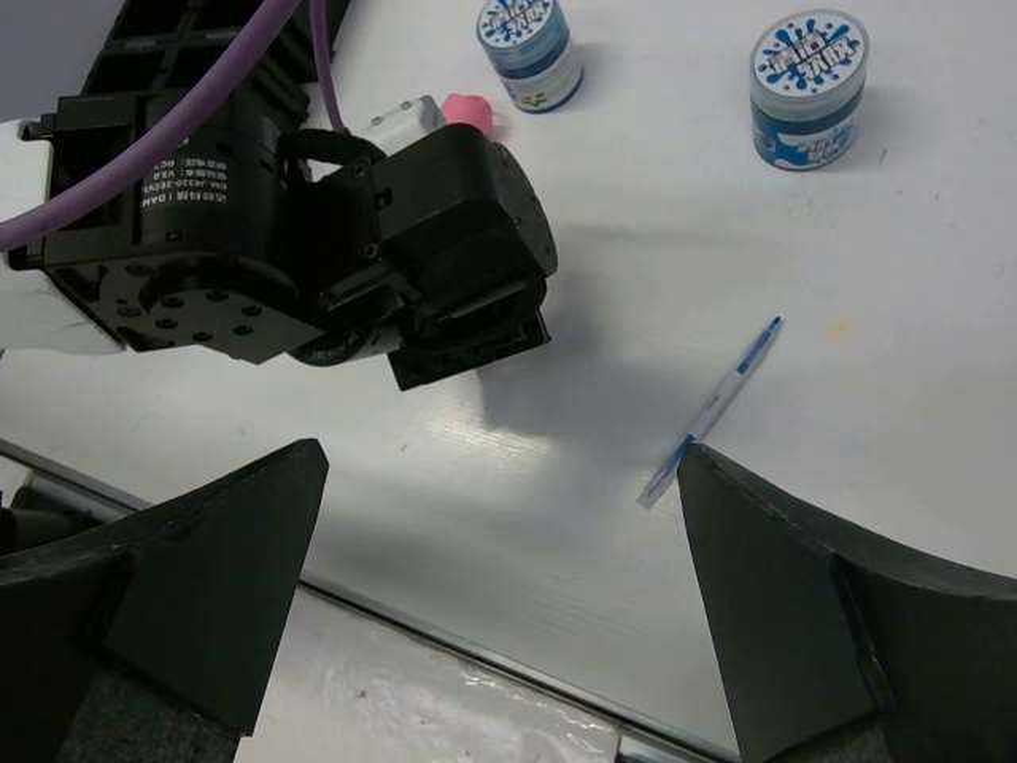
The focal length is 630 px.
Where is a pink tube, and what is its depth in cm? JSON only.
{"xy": [464, 108], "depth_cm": 48.8}
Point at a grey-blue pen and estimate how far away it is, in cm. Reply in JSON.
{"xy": [711, 410], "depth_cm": 38.6}
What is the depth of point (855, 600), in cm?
6.9
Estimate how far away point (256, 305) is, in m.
0.21
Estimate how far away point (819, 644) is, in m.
0.08
